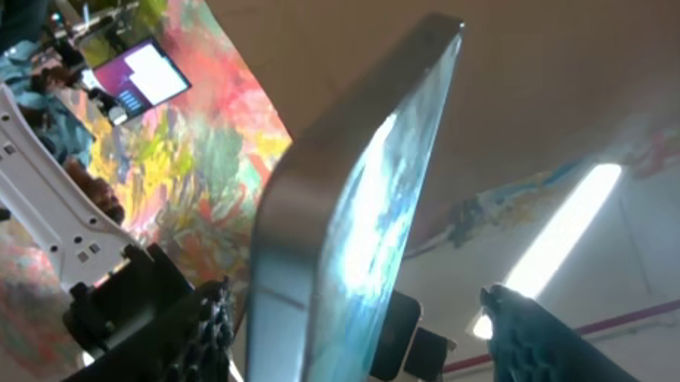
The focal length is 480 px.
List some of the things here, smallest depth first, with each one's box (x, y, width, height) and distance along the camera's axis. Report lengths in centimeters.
1. computer monitor: [93, 37, 97, 84]; 225.2 cm
2. fluorescent tube light: [472, 164, 149, 175]; 249.2 cm

